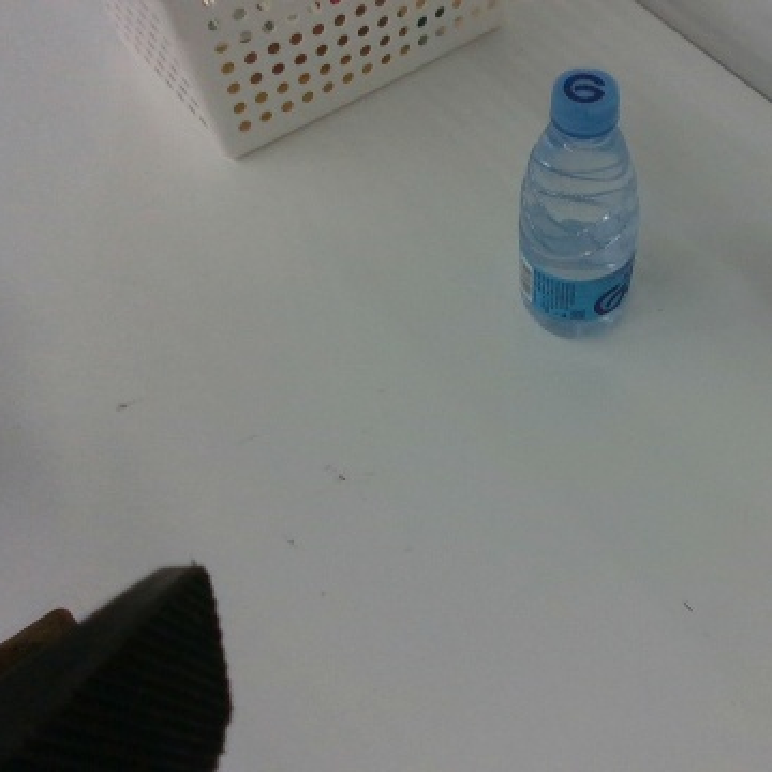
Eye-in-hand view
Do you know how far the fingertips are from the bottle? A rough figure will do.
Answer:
around 39 cm
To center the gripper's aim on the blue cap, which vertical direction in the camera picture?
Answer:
up
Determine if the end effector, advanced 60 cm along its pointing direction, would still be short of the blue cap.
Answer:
no
